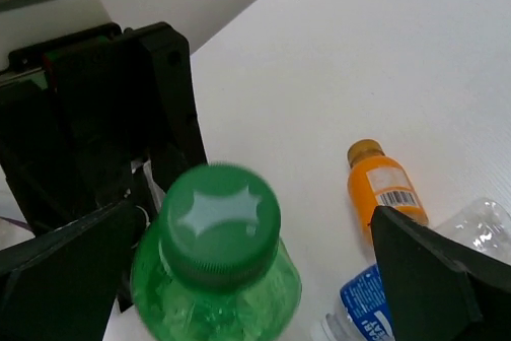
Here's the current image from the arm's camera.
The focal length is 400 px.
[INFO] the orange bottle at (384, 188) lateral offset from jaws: 12cm to the right.
